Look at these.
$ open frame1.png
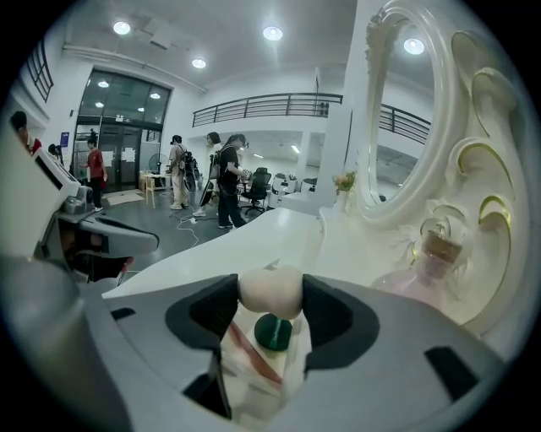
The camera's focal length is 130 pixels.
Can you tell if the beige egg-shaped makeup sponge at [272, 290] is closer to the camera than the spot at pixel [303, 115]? Yes
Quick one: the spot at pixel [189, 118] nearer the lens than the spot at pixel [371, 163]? No
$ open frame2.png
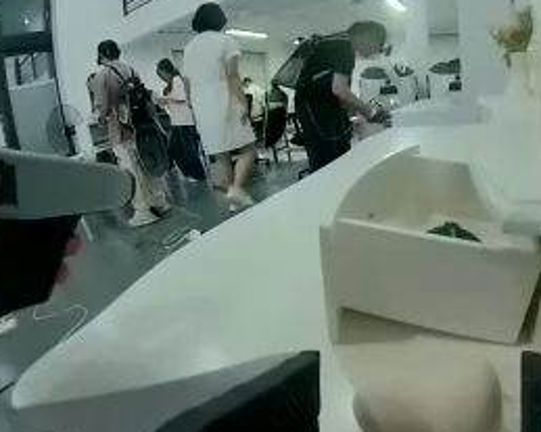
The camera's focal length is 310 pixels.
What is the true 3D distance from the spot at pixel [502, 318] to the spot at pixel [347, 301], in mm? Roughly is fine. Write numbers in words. Eighty-three millimetres
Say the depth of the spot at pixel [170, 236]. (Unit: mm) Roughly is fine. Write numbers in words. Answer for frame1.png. One thousand five hundred nineteen millimetres
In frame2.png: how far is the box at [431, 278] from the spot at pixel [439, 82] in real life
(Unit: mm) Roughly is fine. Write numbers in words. Two thousand seven hundred ninety-seven millimetres
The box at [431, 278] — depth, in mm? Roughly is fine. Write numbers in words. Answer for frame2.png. One hundred thirty-two millimetres
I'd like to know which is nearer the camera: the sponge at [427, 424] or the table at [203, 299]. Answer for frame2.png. The sponge
